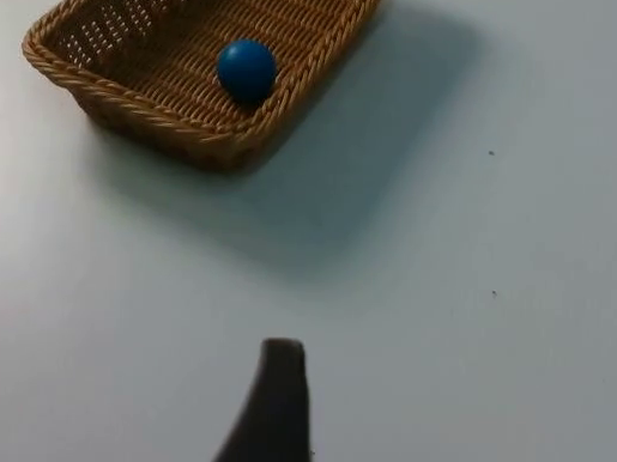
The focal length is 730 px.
For the ball, the width is 4.4 cm.
The depth of the ball is 53.5 cm.
By my estimate, the basket is 48.2 cm from the camera.
